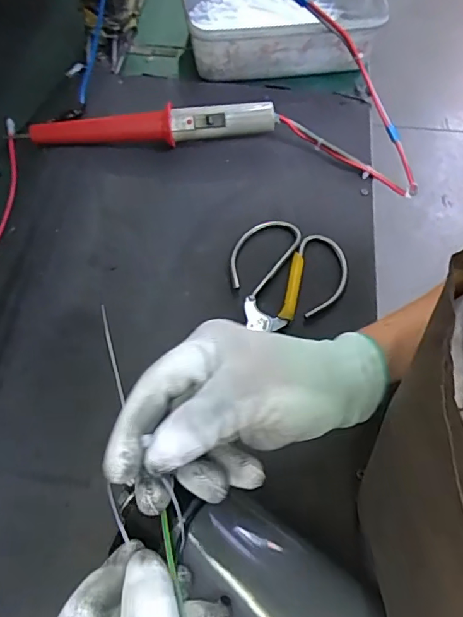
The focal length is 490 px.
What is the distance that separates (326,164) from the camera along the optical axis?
1.638ft

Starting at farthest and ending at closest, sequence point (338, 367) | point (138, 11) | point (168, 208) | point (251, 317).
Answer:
point (138, 11) → point (168, 208) → point (251, 317) → point (338, 367)

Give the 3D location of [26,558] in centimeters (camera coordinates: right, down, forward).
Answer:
(-13.8, 16.8, 33.2)

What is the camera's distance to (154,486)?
0.807ft

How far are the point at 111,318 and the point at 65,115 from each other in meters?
0.25

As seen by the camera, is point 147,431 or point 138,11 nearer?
point 147,431

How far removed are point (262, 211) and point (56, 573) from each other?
1.120ft

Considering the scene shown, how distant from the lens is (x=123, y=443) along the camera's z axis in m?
0.24

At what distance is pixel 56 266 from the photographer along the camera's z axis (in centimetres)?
44.3

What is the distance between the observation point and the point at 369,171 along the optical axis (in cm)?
49.2

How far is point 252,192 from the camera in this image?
488 mm

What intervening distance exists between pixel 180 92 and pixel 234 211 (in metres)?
0.19

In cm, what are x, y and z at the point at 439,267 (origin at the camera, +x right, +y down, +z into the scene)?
(59.0, -11.6, 140.1)

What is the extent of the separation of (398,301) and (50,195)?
1103 mm

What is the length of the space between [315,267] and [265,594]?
262 mm

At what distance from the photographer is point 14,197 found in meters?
0.48

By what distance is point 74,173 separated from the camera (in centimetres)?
49.8

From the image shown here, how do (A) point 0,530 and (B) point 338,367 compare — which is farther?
(A) point 0,530

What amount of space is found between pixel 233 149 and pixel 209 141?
27 millimetres

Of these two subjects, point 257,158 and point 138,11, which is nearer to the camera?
point 257,158

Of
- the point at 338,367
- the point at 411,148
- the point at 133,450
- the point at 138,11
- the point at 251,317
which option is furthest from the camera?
the point at 411,148

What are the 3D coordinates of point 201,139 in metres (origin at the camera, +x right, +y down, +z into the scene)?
(-0.031, -0.176, 0.505)

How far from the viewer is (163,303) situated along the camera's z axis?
17.07 inches
